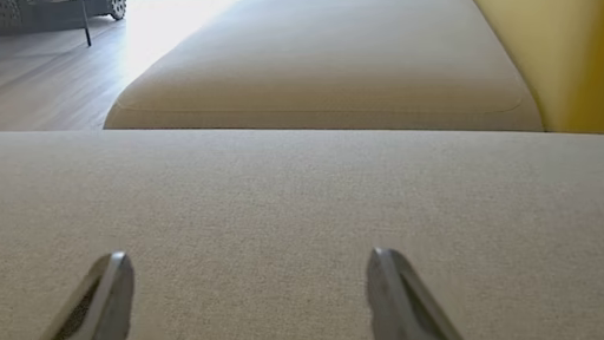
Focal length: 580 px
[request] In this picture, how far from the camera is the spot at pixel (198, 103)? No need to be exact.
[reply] 76 cm
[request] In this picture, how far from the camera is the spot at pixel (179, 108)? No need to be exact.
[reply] 77 cm
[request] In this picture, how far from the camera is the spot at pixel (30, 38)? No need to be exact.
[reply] 285 cm
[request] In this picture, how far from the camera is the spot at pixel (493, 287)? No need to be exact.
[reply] 31 cm
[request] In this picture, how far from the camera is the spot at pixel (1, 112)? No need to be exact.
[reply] 186 cm
